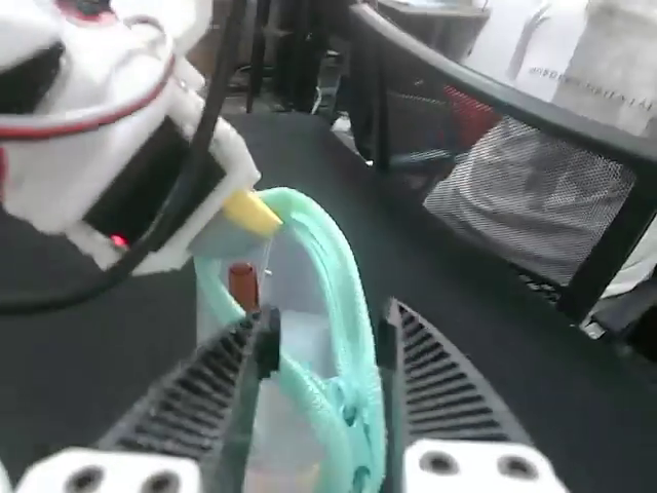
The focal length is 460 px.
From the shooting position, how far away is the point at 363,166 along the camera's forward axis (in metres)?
0.644

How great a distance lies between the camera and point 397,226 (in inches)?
21.57

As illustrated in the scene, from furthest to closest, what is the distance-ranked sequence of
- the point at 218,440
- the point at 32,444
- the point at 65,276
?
the point at 65,276, the point at 32,444, the point at 218,440

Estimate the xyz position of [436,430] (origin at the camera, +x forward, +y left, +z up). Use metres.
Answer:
(0.086, -0.021, -0.035)

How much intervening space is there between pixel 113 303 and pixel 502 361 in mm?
339

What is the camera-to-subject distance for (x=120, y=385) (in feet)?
1.091

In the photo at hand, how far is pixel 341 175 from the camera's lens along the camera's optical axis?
0.614 meters

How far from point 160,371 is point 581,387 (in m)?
0.355

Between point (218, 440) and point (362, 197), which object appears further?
point (362, 197)

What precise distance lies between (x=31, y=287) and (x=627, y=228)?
624 millimetres

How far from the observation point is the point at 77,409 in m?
0.314

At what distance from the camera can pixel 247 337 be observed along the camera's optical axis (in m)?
0.117

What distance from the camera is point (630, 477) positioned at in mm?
352

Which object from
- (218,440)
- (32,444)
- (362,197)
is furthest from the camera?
(362,197)

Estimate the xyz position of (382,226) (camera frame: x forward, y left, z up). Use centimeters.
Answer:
(54.1, -7.0, 1.6)

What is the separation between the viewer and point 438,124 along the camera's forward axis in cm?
71.9

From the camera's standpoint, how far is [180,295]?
15.91 inches

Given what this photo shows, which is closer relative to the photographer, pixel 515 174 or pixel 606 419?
pixel 606 419

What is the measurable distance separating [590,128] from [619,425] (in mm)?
314

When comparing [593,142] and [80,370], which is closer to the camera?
[80,370]

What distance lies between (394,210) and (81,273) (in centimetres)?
34.8

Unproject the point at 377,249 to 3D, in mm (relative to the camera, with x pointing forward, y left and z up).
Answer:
(506, -59, -9)

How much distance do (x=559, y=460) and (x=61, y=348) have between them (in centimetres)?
38.2
